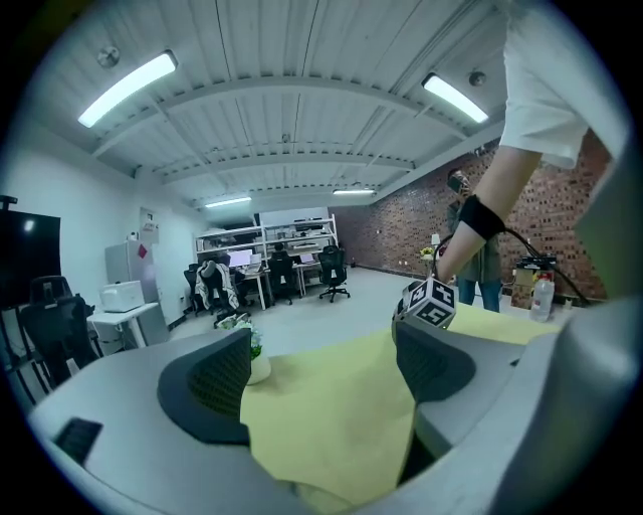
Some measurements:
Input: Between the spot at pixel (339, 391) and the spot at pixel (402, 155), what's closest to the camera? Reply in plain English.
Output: Should be the spot at pixel (339, 391).
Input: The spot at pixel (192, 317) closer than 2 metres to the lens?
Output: no
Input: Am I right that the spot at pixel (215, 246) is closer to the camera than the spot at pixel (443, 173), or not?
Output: no
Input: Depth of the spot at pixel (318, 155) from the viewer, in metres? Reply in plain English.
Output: Roughly 2.51 metres.
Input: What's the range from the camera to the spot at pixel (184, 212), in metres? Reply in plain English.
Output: Roughly 2.78 metres.
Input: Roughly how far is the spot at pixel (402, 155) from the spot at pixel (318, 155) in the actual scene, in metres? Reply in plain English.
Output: 1.77 metres or so.
